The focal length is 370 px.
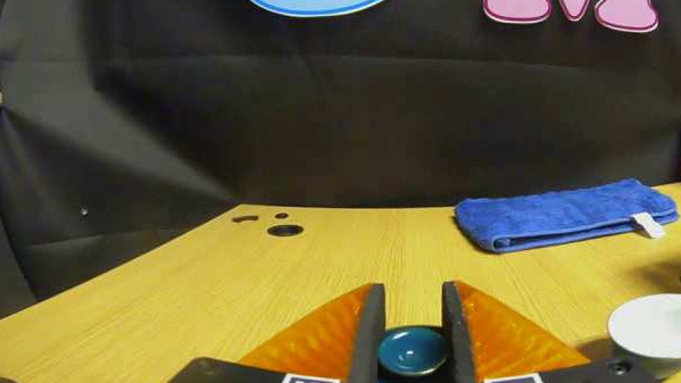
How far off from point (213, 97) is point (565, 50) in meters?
0.62

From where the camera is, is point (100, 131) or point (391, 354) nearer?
point (391, 354)

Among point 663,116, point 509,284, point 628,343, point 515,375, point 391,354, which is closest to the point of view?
point 515,375

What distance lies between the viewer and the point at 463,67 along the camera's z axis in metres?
0.52

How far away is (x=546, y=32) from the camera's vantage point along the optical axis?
0.47 m

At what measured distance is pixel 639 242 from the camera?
13.89 inches

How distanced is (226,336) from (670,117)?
84.7cm

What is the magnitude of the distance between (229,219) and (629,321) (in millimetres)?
589

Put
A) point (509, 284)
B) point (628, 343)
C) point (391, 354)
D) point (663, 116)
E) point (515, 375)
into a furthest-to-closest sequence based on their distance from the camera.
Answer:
point (663, 116) → point (509, 284) → point (628, 343) → point (391, 354) → point (515, 375)

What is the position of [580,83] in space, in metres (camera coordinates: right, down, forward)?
(0.416, -0.201, 0.507)

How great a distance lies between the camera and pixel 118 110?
589mm

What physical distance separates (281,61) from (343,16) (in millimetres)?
131

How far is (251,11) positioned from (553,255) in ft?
1.95

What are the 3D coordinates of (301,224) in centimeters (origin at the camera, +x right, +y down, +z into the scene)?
(-6.4, 6.3, 59.8)

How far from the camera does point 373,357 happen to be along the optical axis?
0.10m

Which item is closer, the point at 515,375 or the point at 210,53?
the point at 515,375

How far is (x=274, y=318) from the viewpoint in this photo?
30.4 cm

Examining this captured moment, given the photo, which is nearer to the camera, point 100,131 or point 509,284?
point 509,284

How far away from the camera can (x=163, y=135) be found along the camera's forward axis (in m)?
0.62

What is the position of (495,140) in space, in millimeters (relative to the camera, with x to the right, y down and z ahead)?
(263, -94, 575)

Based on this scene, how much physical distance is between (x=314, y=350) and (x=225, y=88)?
56.8 cm

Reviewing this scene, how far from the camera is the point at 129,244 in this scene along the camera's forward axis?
65.9cm

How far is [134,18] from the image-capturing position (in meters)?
0.52
